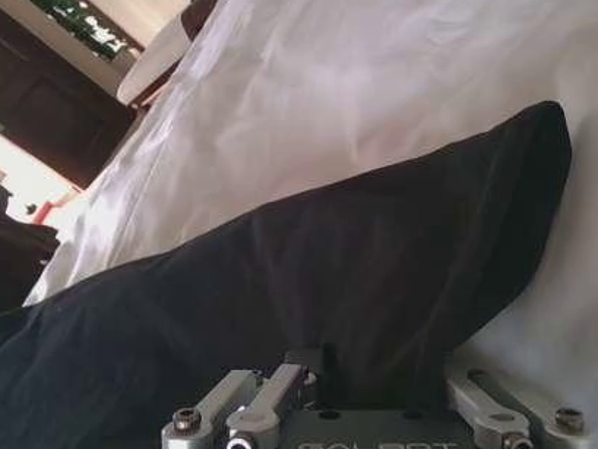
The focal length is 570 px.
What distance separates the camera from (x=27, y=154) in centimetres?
469.5

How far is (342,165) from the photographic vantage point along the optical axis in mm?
342

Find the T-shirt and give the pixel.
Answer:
[263, 285]

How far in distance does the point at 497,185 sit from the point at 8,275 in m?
3.539

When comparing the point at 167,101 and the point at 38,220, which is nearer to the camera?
the point at 167,101

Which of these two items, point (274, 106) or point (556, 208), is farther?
point (274, 106)

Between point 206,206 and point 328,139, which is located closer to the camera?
point 328,139

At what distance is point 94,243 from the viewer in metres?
0.637

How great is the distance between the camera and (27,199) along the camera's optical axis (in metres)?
5.186

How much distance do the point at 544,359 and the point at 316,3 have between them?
42.9cm

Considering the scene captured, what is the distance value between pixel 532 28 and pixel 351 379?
0.638ft

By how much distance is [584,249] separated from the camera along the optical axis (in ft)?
0.609

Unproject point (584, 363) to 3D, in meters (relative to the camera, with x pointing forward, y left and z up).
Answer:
(0.166, -0.085, -0.042)

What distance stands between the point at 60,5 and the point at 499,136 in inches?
214.89

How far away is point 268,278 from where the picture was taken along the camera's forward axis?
289mm

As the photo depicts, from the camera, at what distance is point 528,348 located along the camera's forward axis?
0.600 feet

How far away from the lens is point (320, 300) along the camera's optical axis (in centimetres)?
25.2

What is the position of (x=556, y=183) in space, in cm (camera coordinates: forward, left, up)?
(20.0, -9.2, 1.5)
